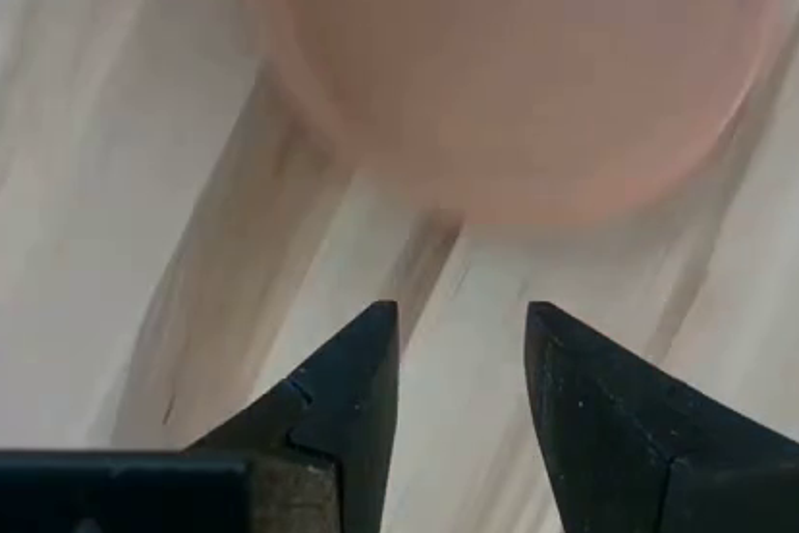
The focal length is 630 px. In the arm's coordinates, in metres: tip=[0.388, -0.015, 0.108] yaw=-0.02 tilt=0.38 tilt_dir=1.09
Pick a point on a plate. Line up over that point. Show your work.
Plate: pixel (516, 43)
Spot straight below the gripper: (385, 272)
Gap right in the image ≈ 0.048 m
Gap up in the image ≈ 0.083 m
Image right, in the arm's axes = (cos(yaw), sin(yaw)) = (cos(-0.02), sin(-0.02)) = (1.000, -0.020)
Image up, in the arm's axes = (-sin(yaw), cos(yaw)) = (0.020, 1.000)
Move = gap right × image right + gap up × image up = 0.048 × (1.000, -0.020) + 0.083 × (0.020, 1.000) = (0.050, 0.082) m
Target = tip + move = (0.388, -0.015) + (0.050, 0.082) = (0.438, 0.067) m
Length of the move = √(0.050² + 0.082²) = 0.096 m
Lined up already (within 0.02 m)? 0.096 ≥ 0.02, so no
